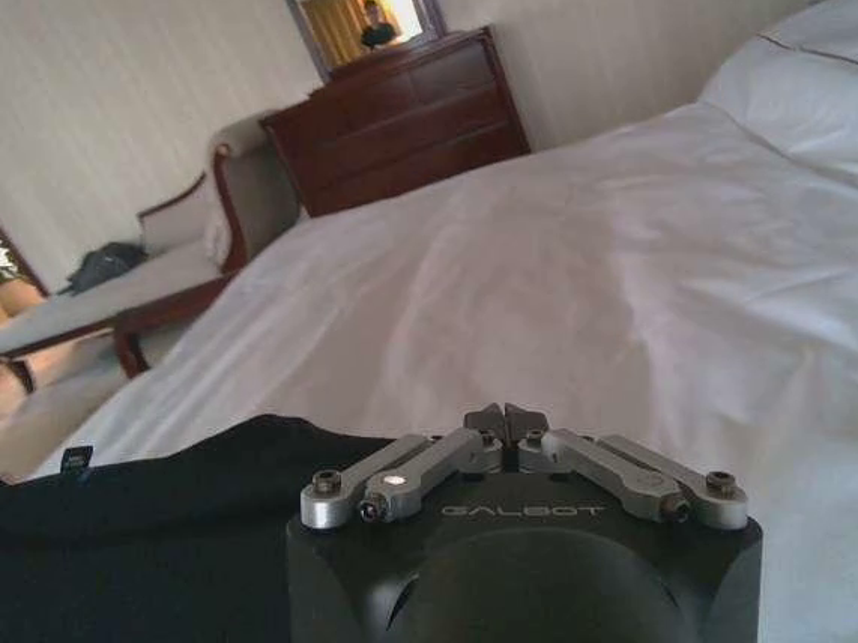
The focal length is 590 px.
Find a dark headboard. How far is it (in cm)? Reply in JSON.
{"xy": [422, 116], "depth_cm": 266.1}
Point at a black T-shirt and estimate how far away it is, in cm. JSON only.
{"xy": [379, 35], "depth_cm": 294.3}
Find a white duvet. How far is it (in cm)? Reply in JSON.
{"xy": [669, 283], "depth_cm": 55.4}
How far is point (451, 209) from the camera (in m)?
1.06
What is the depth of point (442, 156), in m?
2.73
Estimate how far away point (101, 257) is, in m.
3.33
